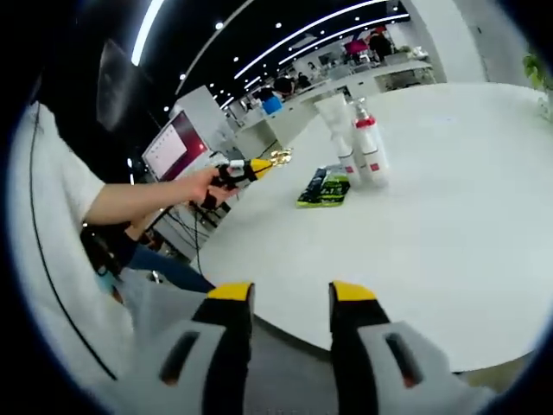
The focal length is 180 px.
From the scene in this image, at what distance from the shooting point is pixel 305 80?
4.629m

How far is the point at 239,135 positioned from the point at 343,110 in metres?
3.869

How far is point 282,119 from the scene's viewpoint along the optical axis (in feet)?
9.340

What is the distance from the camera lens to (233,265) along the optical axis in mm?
380

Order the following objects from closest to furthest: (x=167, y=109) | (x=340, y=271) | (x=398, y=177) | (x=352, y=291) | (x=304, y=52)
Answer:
(x=352, y=291)
(x=340, y=271)
(x=398, y=177)
(x=167, y=109)
(x=304, y=52)

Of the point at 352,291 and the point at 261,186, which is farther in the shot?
the point at 261,186

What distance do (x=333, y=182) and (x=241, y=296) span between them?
1.179ft

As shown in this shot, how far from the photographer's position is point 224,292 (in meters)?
0.088

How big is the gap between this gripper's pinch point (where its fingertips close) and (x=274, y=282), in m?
0.184

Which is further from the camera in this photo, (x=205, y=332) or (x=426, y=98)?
(x=426, y=98)

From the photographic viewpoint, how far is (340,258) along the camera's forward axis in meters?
0.258

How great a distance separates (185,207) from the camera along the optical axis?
167.2cm

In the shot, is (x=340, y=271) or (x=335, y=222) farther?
(x=335, y=222)

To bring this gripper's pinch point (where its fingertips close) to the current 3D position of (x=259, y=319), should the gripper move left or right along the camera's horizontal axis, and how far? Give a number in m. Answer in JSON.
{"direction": "left", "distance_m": 0.059}

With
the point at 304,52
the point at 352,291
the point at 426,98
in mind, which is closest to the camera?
the point at 352,291

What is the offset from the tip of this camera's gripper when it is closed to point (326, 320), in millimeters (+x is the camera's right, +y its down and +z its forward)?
(37, 96, 67)

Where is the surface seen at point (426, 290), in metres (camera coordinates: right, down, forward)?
(0.162, 0.104, 0.149)

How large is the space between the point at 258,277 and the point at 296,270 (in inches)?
3.15

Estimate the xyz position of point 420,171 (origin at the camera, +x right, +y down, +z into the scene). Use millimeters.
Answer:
(261, -62, 287)

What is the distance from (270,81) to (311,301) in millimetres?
5896

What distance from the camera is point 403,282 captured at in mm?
176

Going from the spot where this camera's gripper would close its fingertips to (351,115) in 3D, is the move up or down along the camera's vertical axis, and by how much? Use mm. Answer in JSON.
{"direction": "up", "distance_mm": 211}

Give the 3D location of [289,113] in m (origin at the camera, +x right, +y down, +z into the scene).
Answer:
(0.015, -1.454, 2.710)

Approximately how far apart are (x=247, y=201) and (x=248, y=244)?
8.63 inches

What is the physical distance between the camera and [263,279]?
0.306 m

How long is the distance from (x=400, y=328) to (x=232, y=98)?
5845 mm

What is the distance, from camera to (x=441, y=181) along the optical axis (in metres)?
0.242
